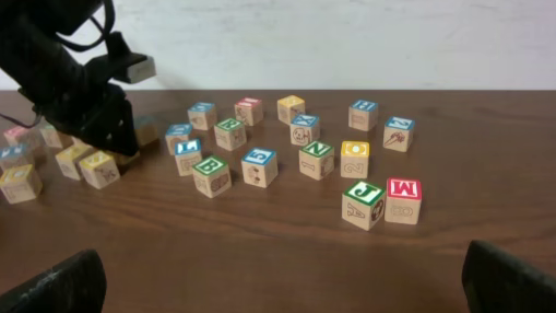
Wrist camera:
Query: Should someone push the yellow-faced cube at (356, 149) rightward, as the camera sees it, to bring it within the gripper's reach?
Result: No
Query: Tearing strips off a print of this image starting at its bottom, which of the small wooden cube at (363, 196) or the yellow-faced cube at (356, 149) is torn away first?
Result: The small wooden cube
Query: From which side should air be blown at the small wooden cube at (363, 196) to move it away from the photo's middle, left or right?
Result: Left
